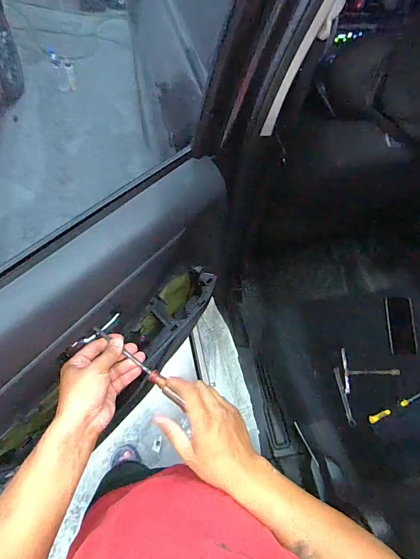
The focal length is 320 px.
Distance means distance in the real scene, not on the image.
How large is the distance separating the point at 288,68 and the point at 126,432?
136.4 cm

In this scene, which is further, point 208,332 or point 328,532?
point 208,332

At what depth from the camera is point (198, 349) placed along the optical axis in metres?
1.17

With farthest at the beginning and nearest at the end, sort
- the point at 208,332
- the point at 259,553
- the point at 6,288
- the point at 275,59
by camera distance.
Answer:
the point at 208,332, the point at 275,59, the point at 6,288, the point at 259,553

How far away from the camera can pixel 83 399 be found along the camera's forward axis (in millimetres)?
408

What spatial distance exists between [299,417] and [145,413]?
2.417 ft

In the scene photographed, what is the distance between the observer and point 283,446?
3.147 ft

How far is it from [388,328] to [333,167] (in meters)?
0.47

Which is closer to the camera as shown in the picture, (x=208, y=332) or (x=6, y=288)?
(x=6, y=288)

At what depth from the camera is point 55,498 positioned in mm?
369

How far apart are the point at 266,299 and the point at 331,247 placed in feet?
0.86

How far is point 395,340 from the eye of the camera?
0.89 m

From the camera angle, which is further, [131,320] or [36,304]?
[131,320]

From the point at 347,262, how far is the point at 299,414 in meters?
0.46

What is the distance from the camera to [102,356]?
0.45 m

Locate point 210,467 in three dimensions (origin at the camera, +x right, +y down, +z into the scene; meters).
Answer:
(0.000, 0.232, 0.393)

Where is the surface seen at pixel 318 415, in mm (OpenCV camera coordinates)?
(278, 351, 827)

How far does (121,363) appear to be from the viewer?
0.48 metres

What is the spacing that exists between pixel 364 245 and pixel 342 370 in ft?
1.19

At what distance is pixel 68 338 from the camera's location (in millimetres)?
451

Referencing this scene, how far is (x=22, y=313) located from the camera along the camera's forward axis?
412 mm

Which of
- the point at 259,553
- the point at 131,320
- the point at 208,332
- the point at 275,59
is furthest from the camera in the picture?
the point at 208,332

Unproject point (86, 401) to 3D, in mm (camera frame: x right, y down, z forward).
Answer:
(-157, 156, 408)
